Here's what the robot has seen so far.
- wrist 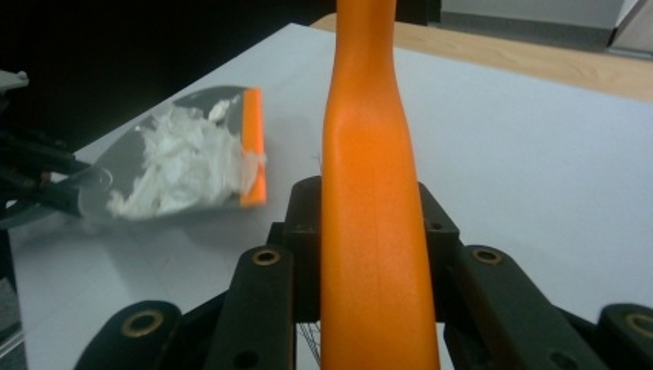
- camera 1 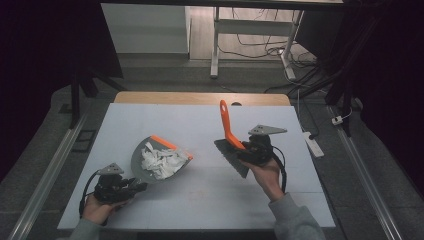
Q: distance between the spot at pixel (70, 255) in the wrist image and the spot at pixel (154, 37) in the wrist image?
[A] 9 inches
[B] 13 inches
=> B
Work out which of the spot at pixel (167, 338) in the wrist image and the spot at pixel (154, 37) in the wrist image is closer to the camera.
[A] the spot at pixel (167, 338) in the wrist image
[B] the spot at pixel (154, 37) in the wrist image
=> A
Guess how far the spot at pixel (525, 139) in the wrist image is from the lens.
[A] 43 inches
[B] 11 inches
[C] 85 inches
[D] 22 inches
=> B
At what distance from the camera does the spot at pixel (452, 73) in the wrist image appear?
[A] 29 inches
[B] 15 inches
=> B
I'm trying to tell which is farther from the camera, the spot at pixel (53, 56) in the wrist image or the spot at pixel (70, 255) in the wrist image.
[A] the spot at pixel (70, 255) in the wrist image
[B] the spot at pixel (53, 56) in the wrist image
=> B
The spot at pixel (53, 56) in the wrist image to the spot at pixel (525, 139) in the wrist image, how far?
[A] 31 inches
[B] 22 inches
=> B
